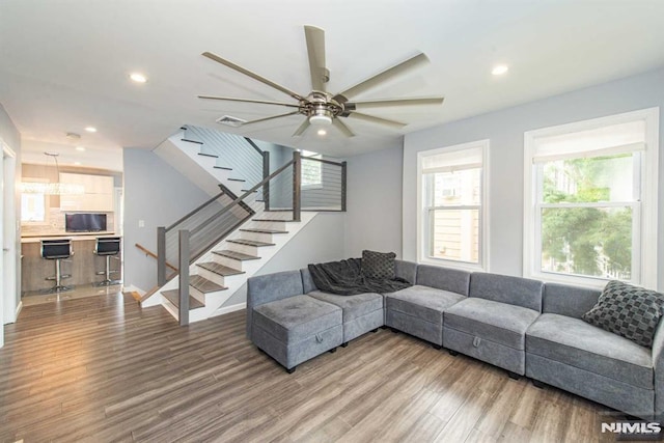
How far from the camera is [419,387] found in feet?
7.72

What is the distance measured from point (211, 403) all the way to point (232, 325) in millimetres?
1535

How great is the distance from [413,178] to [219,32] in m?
3.16

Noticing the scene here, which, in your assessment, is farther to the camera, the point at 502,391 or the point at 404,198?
the point at 404,198

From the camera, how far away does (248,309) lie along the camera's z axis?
3.06 metres

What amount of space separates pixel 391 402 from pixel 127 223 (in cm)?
547

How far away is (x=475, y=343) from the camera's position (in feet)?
8.79

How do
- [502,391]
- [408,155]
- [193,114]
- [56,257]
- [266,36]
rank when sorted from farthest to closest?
[56,257] > [408,155] > [193,114] > [502,391] > [266,36]

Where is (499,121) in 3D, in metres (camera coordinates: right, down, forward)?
(2.02, -1.20, 3.32)

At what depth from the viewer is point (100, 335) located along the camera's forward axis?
129 inches

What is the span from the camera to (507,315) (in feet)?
8.84

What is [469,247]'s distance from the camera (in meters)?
3.81

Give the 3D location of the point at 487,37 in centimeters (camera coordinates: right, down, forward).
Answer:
(110, -130, 195)

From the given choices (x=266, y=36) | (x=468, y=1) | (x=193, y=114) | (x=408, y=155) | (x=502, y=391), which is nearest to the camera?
(x=468, y=1)

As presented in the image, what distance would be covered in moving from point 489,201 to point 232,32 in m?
3.25

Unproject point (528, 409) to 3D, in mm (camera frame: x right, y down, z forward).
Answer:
(1498, 1431, 2098)

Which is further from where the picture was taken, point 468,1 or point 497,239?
point 497,239

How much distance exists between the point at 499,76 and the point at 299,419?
10.8ft

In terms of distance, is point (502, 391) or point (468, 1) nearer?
point (468, 1)

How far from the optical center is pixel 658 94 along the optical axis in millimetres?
2412

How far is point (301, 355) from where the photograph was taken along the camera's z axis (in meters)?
2.58

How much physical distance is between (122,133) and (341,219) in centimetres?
396

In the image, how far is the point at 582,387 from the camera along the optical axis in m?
2.11
